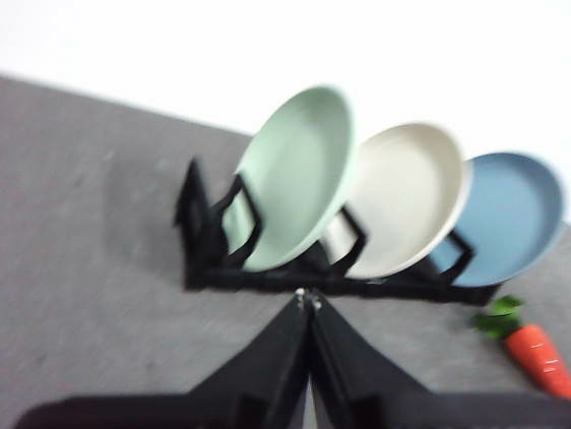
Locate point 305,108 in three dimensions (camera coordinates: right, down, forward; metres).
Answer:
(0.021, -0.115, 0.496)

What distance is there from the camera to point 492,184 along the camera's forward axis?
631 mm

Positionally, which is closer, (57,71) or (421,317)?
(421,317)

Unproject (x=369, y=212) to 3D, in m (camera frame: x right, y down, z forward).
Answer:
(0.102, -0.002, 0.556)

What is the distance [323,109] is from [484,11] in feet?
1.796

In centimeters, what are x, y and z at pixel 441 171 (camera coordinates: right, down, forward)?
(17.3, -4.8, 50.3)

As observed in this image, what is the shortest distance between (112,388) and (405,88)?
29.88 inches

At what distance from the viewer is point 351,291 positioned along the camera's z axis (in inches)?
20.18

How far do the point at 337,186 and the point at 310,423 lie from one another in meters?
0.189

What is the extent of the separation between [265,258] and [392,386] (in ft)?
1.221

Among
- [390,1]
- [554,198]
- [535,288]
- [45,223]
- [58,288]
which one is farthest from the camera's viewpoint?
[390,1]

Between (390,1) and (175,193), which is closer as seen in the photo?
(175,193)

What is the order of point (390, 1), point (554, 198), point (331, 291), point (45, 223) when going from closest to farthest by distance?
point (45, 223)
point (331, 291)
point (554, 198)
point (390, 1)

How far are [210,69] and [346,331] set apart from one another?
73.1 cm

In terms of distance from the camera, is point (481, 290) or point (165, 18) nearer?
point (481, 290)

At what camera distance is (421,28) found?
0.821 meters

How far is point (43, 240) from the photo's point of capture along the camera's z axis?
0.432 m

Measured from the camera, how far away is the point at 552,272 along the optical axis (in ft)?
2.562

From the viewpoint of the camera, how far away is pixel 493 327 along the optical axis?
54.2 centimetres

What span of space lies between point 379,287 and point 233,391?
463mm

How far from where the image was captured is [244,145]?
80.4cm

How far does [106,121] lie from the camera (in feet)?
2.288

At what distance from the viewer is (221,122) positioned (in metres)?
0.829
